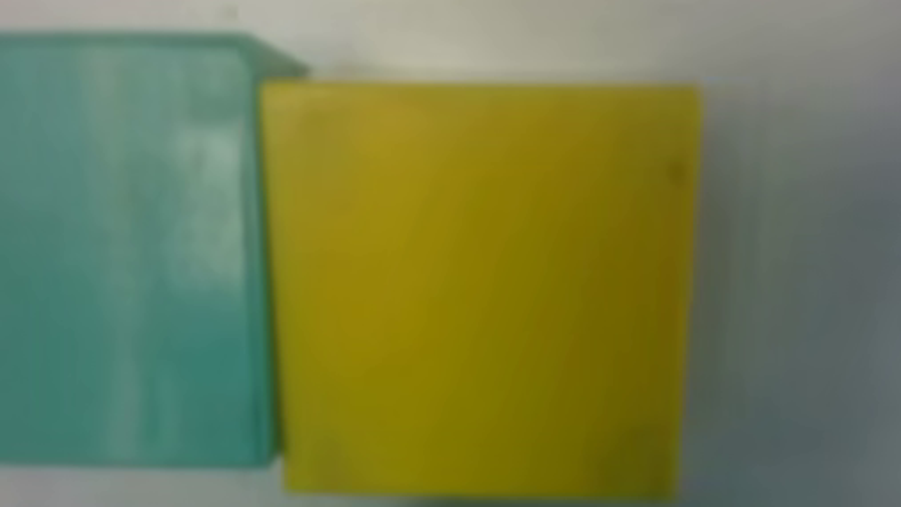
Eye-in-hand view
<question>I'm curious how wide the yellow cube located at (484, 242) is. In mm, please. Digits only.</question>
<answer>38</answer>
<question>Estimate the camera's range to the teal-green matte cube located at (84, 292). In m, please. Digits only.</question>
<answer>0.099</answer>
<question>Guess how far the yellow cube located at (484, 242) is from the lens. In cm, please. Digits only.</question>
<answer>9.8</answer>
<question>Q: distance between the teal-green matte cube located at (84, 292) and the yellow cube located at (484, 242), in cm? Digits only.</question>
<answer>3.7</answer>
